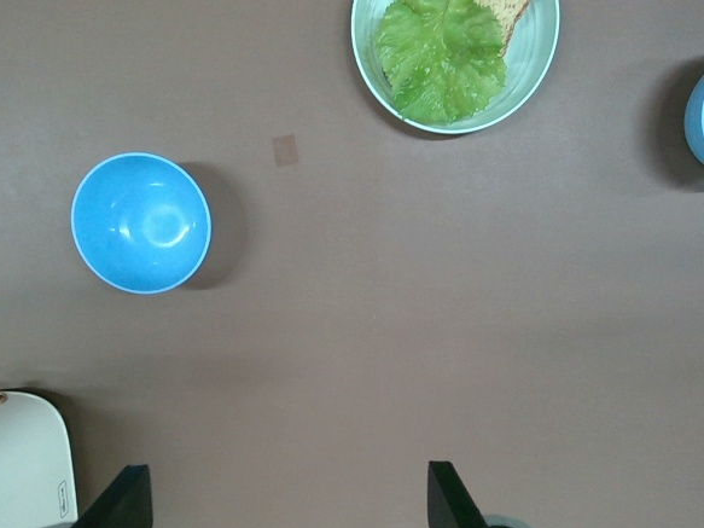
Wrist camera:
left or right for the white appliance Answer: left
